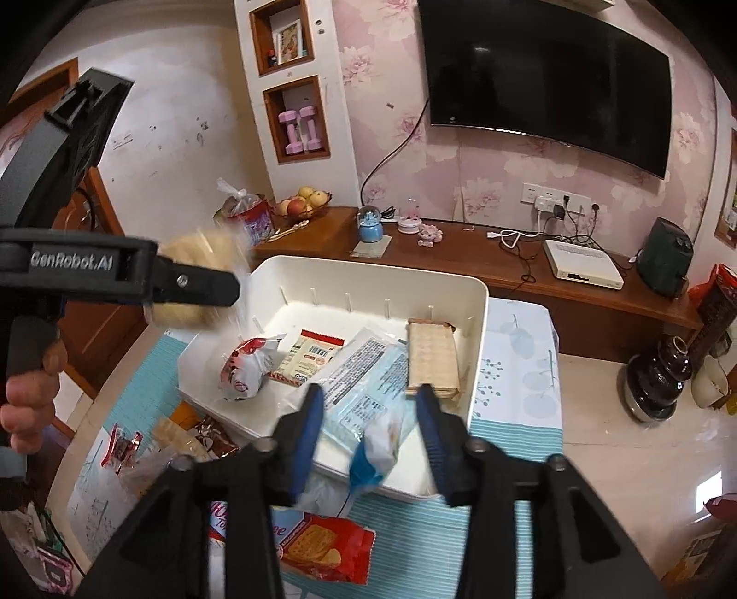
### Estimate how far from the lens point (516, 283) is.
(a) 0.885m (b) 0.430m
a

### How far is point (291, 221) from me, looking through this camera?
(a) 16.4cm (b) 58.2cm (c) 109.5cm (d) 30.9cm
c

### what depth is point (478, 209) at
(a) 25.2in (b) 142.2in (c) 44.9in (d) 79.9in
c

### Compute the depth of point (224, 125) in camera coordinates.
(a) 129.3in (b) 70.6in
b

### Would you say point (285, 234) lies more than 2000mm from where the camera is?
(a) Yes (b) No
b

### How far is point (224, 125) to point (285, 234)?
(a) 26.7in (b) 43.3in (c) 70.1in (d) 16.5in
c

